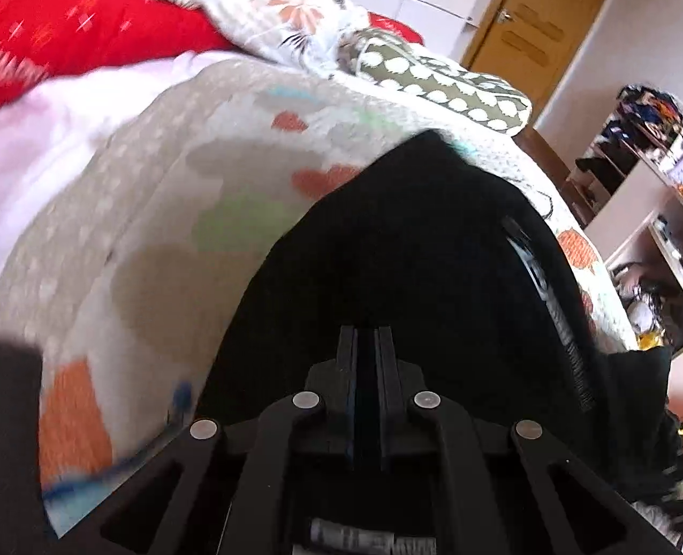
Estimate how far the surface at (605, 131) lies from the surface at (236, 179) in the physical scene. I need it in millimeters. 2383
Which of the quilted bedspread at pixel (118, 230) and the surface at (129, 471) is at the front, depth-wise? surface at (129, 471)
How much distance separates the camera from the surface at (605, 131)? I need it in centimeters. 151.5
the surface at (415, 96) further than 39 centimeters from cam yes
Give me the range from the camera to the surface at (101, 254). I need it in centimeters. 20.5
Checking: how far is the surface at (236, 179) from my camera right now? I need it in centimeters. 29.8
